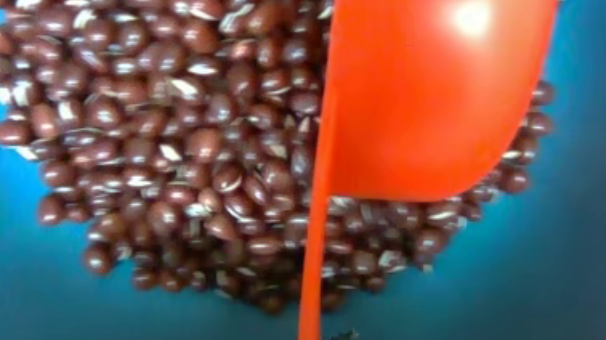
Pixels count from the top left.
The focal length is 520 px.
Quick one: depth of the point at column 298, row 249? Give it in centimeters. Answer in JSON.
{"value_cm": 12.5}

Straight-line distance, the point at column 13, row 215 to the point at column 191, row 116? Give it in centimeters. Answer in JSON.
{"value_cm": 4.8}

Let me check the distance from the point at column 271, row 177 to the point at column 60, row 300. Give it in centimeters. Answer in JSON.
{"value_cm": 5.6}

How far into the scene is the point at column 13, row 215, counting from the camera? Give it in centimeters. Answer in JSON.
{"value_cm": 12.0}

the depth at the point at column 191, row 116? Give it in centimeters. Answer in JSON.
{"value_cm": 11.4}

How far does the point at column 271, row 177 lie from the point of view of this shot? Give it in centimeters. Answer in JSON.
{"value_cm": 11.5}

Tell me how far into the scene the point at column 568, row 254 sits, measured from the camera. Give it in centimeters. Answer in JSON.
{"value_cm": 10.4}

